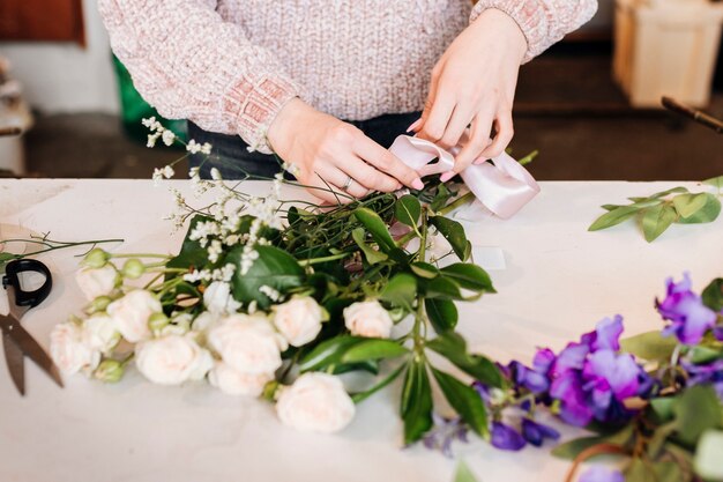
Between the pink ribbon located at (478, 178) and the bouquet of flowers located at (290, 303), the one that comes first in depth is the bouquet of flowers.
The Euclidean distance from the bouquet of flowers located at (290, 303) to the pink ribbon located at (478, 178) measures 33 cm.
